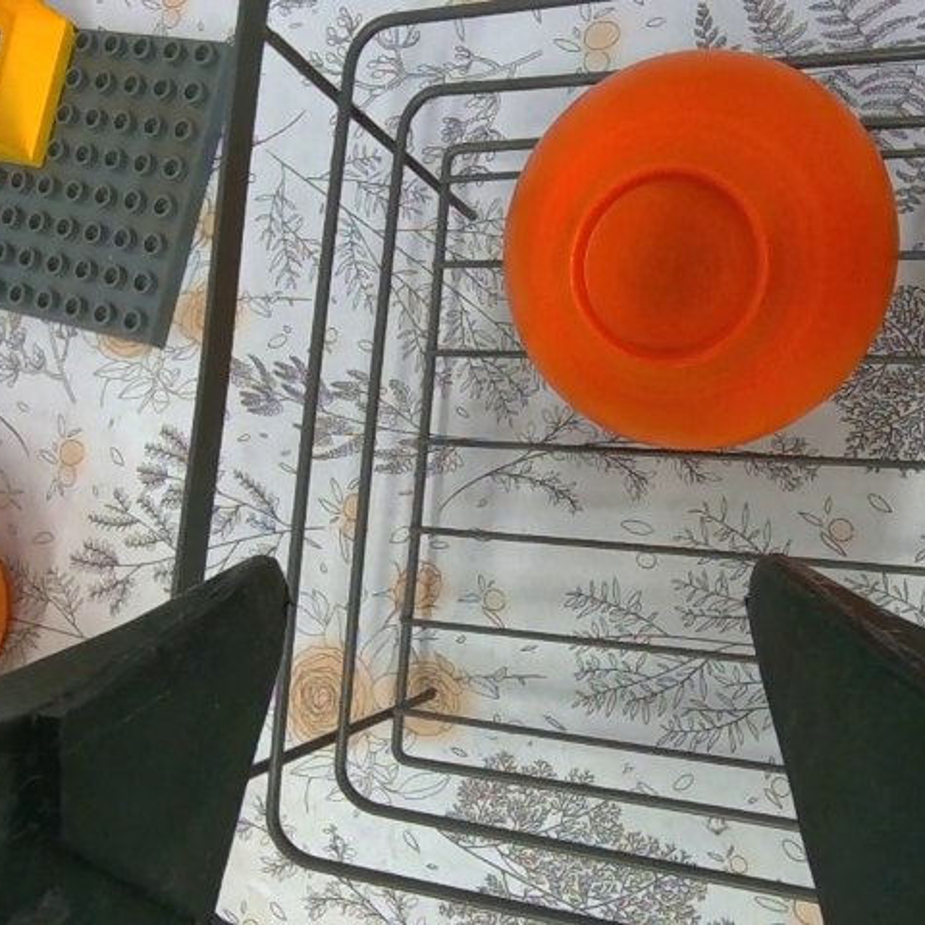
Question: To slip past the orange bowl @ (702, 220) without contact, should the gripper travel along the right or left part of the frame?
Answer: left

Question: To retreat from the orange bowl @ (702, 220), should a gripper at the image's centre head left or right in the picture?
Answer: left

